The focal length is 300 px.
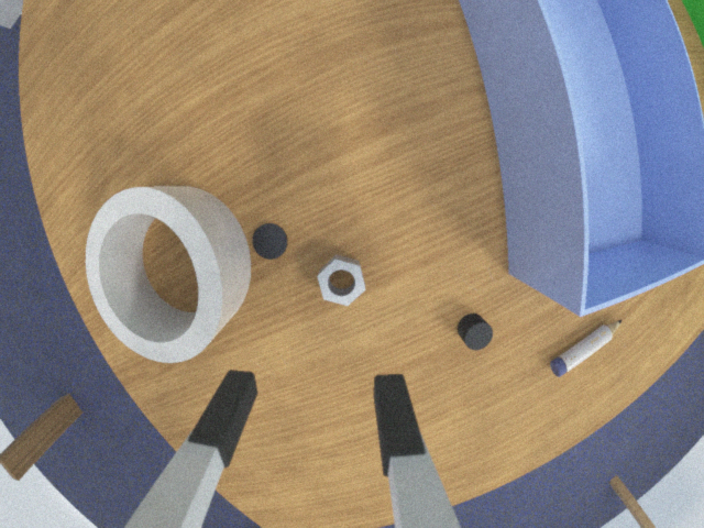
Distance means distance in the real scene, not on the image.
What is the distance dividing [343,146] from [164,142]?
0.407ft

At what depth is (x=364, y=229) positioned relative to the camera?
0.596ft

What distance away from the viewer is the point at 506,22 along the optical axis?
109mm

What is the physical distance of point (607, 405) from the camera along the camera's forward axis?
0.751 feet

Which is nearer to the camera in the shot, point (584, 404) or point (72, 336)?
point (584, 404)

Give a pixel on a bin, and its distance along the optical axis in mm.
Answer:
(613, 144), 162 mm

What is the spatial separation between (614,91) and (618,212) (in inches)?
4.08

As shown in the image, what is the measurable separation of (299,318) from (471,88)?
0.623ft

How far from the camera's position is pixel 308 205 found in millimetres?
178

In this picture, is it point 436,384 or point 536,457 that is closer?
point 436,384

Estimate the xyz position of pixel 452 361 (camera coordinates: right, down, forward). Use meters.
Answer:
(0.074, 0.072, 0.205)

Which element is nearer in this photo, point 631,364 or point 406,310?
point 406,310

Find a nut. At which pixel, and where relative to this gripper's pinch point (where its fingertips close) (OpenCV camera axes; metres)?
[336, 292], offset (0.002, -0.019, 0.098)

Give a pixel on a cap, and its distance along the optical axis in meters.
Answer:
(474, 331), 0.181 meters

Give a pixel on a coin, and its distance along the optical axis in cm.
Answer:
(270,241), 18.1 cm

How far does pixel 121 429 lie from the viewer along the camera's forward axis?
3.639ft

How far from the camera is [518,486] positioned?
1.23m

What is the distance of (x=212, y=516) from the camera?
1.29 meters

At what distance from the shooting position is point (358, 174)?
0.17 metres

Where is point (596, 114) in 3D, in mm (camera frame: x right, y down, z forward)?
(190, -116, 157)

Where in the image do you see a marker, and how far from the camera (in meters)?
(583, 349), 0.192 meters

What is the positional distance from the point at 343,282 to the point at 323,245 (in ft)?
0.09
